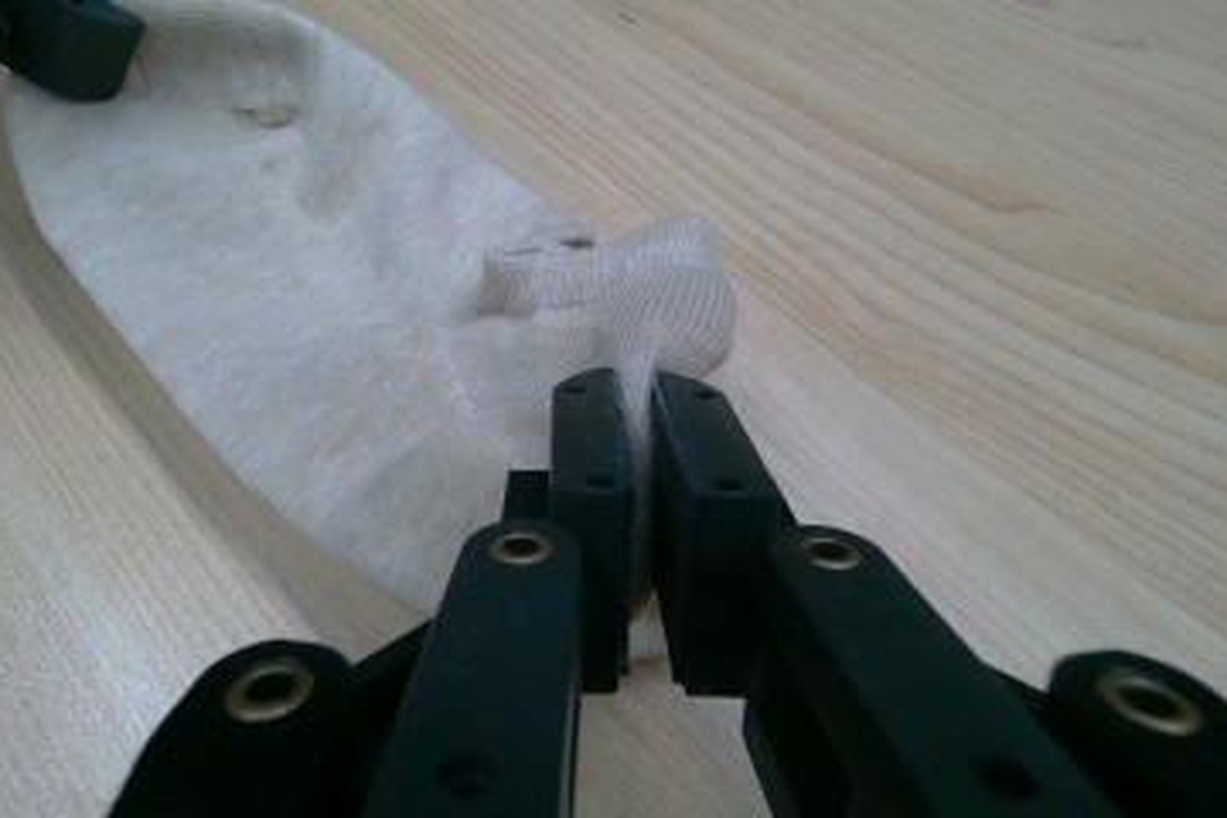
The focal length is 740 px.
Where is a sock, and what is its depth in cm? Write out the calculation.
Pixel: (294, 322)
Edges: (206, 437), (443, 120)
Span in the image = √((443 - 206)² + (437 - 120)²) = 396 px
Actual span ≈ 8.2 cm
Depth = focal length × actual span / span in the image = 740 × 8.2 / 396 = 15.3 cm
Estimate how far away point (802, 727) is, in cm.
6.4
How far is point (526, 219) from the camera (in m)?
0.15
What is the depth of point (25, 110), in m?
0.15
